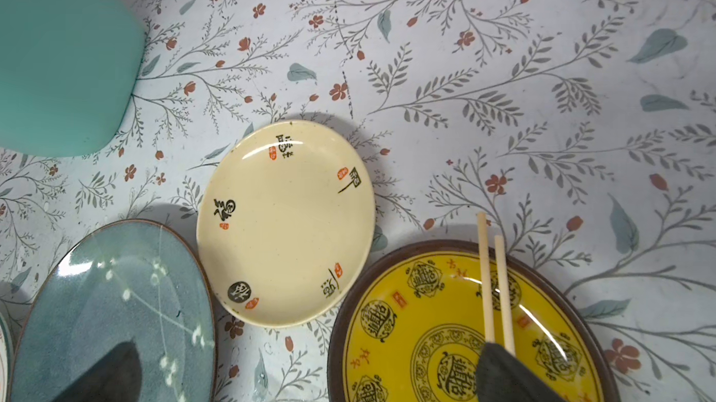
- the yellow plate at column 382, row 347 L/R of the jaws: right
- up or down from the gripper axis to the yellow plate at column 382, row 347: down
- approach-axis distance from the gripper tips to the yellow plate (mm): 93
